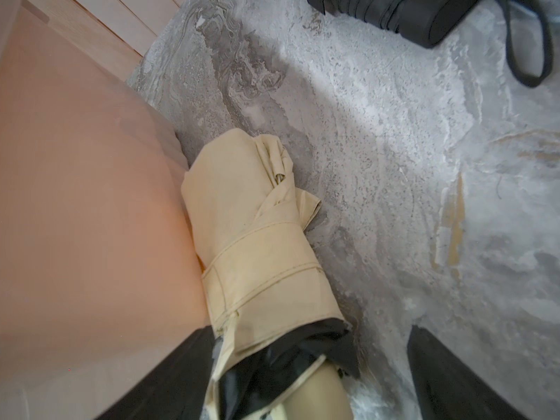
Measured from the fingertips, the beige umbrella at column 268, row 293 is 30 millimeters away.
